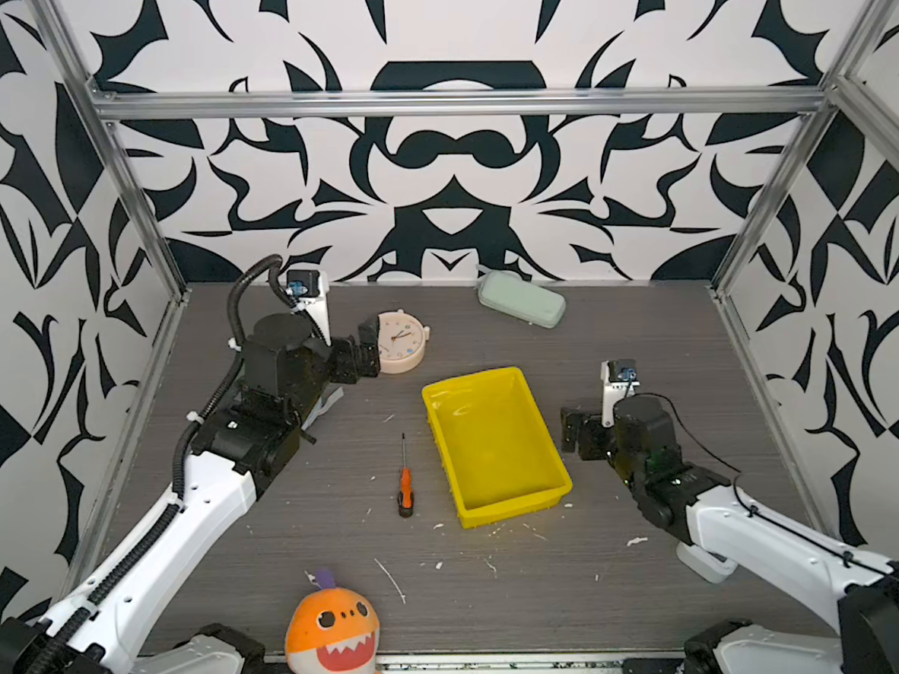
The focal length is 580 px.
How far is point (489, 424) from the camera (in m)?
1.01
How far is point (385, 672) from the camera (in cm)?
77.9
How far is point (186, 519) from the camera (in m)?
0.48
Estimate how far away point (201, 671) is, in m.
0.58
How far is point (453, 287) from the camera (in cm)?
126.8
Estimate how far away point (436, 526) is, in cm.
90.4
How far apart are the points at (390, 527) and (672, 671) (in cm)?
43.3
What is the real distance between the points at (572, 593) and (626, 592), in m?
0.08
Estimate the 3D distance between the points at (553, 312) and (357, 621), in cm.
67.3
